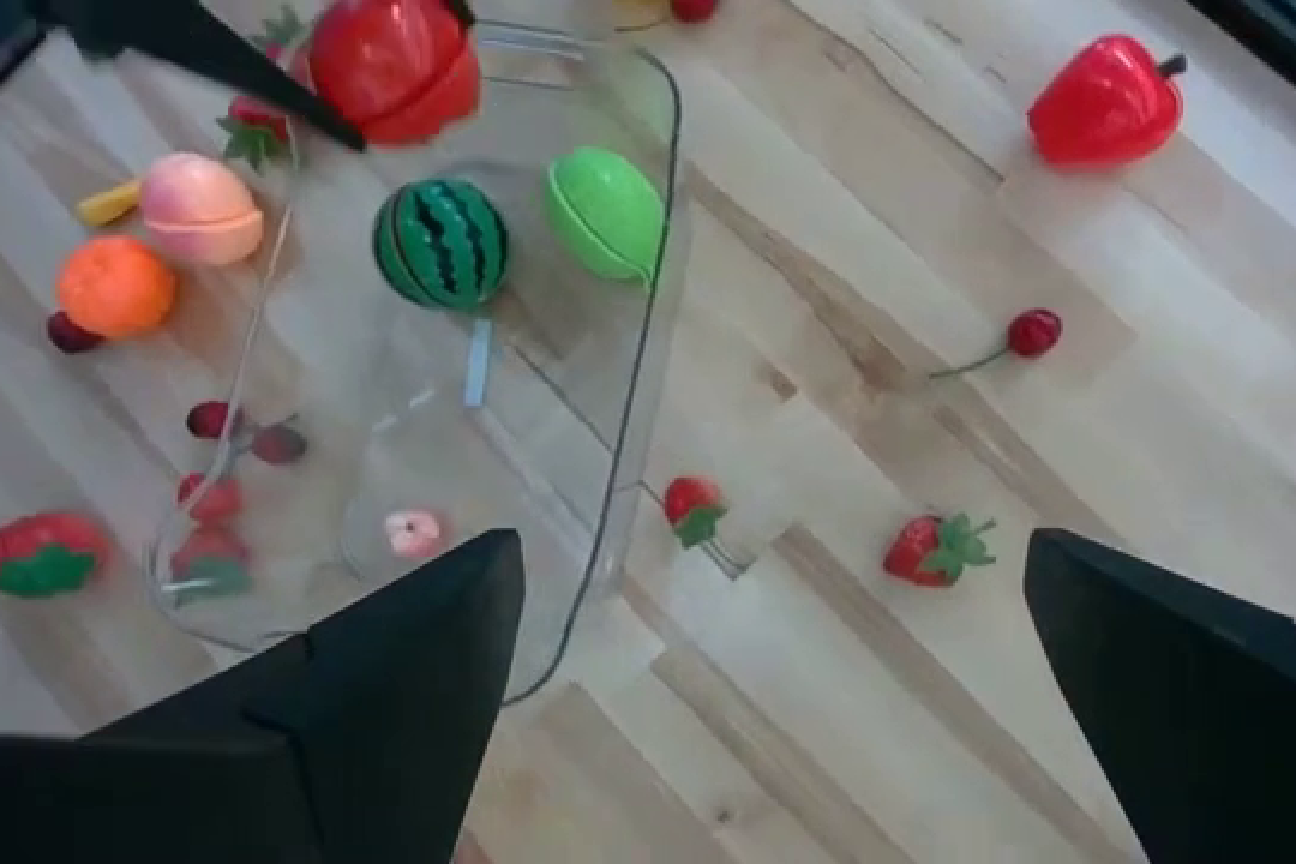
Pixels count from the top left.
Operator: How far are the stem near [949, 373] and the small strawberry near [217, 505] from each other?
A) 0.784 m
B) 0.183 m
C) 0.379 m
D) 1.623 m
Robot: C
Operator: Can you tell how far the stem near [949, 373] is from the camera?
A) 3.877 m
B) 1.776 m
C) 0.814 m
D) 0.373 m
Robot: D
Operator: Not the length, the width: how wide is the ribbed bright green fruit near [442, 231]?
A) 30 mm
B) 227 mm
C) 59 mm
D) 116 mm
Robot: C
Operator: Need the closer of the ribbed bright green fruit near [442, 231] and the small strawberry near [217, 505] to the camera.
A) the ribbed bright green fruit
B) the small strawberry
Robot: A
